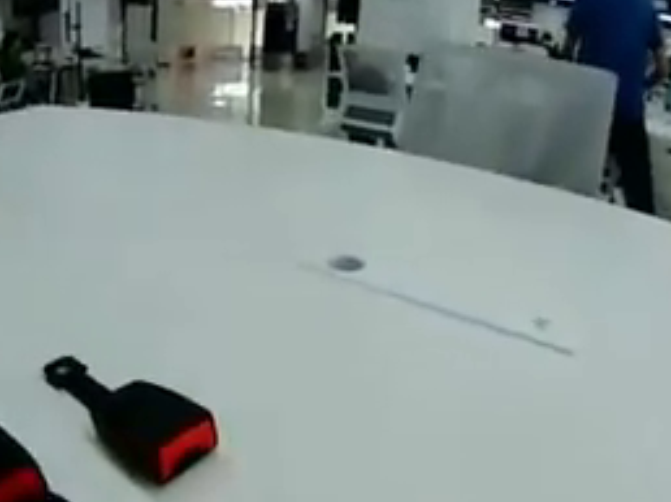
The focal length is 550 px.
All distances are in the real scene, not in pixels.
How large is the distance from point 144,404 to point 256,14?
6237 mm

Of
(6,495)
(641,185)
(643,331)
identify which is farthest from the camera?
(641,185)

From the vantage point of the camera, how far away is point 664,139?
2.246m

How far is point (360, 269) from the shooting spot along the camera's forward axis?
573 mm

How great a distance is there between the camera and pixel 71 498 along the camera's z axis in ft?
0.840

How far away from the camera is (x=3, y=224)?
24.93 inches

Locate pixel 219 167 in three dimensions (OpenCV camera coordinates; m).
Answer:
(-0.199, -0.146, 0.931)

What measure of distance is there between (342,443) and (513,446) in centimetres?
11.4

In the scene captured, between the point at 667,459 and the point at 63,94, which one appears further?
the point at 63,94

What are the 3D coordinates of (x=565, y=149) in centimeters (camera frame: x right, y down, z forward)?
(46.2, -20.9, 102.3)

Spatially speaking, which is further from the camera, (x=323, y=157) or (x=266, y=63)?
(x=266, y=63)

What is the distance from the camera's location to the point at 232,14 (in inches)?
238.32

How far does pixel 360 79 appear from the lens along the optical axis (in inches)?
122.25

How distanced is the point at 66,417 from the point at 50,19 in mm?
6885

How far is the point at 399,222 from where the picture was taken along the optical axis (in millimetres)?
728

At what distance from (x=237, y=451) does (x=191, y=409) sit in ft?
0.131

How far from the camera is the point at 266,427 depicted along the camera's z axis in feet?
1.094

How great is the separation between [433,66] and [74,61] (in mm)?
5254

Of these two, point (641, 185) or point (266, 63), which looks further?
point (266, 63)

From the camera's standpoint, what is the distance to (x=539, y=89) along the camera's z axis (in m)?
1.048

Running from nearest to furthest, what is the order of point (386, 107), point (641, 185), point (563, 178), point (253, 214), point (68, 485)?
point (68, 485), point (253, 214), point (563, 178), point (641, 185), point (386, 107)

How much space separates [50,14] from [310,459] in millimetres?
7011

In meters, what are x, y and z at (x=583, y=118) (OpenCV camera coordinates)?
(0.501, -0.273, 1.007)
